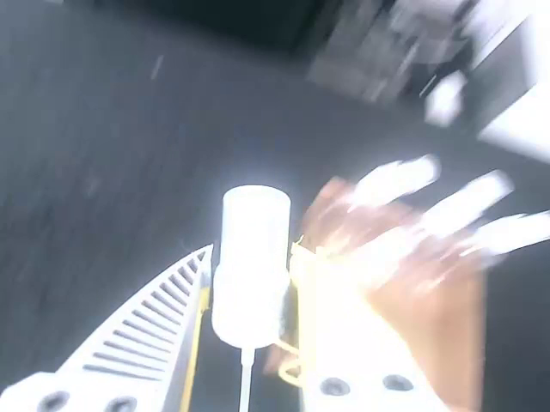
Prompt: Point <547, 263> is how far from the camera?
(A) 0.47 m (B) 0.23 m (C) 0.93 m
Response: (A)

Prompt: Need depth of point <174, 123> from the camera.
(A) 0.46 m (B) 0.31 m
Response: (A)

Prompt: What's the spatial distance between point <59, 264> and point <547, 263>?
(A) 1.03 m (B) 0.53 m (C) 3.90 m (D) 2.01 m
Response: (B)

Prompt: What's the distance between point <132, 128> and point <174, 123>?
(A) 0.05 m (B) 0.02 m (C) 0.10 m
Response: (A)

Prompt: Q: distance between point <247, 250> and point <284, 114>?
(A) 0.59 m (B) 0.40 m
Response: (B)

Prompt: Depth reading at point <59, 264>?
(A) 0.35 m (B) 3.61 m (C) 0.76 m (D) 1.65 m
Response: (A)

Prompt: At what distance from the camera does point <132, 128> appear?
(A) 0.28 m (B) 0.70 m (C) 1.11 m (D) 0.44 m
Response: (D)

